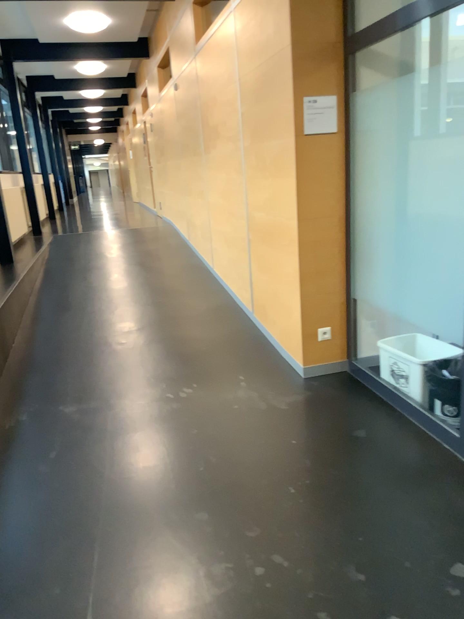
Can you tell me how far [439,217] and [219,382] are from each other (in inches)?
69.7

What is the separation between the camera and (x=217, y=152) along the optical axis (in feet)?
16.3

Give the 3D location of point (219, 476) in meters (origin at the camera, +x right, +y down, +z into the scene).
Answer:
(-0.05, 0.81, 2.40)

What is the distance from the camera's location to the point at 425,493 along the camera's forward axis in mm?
2182

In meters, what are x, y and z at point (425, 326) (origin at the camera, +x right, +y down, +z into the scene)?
(0.97, 0.12, 2.57)

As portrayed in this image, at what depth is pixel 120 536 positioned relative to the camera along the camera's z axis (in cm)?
206

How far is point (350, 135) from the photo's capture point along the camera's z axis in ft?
10.2

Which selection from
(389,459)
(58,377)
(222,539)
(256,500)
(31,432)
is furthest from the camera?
(58,377)

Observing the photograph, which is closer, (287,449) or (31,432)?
(287,449)

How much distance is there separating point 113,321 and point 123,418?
1.74 metres

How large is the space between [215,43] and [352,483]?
4021mm

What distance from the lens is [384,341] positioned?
3211 mm

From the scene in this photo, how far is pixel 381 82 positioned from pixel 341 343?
1.64 m

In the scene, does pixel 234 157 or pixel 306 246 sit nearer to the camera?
pixel 306 246

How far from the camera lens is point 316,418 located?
290 centimetres

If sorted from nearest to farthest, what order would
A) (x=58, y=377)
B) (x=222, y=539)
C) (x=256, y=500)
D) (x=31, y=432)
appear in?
(x=222, y=539) < (x=256, y=500) < (x=31, y=432) < (x=58, y=377)

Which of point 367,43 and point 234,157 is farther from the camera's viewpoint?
point 234,157

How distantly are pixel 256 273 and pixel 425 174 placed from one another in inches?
77.5

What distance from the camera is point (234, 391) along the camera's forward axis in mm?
3307

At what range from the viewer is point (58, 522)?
2184 millimetres

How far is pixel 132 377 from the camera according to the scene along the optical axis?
3.59 metres

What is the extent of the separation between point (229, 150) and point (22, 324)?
2.43m

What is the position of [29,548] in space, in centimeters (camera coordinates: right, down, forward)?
(-80, 98, 204)
